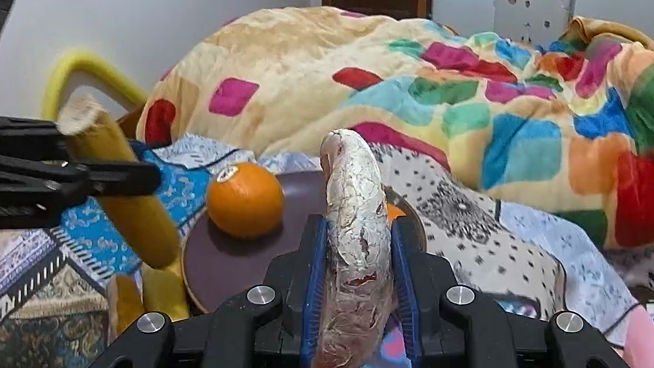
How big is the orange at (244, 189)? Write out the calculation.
Actual size ≈ 6.3 cm
Edges: (244, 162), (244, 239)
Size in pixels = 239 - 162 = 77 px
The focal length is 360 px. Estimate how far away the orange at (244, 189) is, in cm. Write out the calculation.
Distance from the camera = focal length · actual size / size in pixels = 360 · 6.3 / 77 = 29.5 cm
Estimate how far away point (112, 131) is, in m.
0.16
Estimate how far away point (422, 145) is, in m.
0.47
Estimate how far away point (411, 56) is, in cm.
82.8
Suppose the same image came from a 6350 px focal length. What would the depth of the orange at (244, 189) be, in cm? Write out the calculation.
Distance from the camera = focal length · actual size / size in pixels = 6350 · 6.3 / 77 = 519.5 cm
